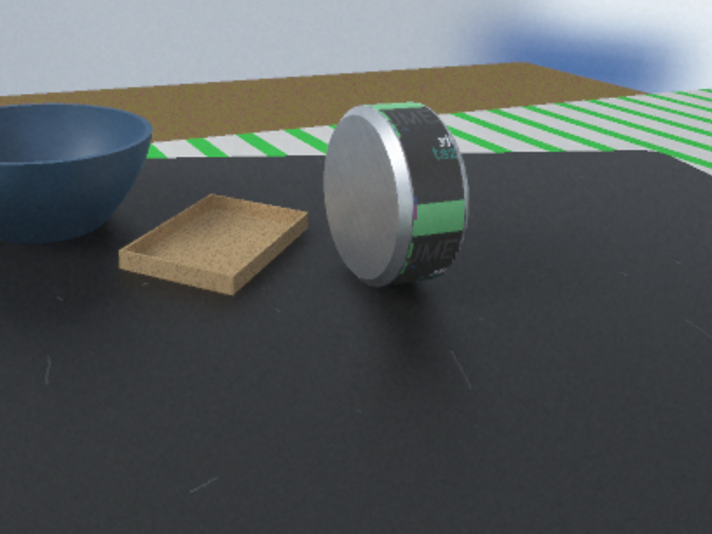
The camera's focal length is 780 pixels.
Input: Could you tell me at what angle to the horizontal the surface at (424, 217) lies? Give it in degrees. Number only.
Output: 83
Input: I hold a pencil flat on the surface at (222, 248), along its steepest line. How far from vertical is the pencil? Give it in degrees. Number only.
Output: 90
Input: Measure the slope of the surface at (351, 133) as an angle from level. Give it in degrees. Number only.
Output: 90
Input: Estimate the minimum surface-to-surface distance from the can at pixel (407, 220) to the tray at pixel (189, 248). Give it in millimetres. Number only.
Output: 23
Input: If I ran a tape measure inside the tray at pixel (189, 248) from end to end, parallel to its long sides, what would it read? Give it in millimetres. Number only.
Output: 89
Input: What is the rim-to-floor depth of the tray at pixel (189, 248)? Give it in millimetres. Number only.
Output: 8
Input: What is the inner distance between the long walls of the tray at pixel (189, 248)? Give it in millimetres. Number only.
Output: 59
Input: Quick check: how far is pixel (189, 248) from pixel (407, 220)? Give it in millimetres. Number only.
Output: 127
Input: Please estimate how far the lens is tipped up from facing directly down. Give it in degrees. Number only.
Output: 65
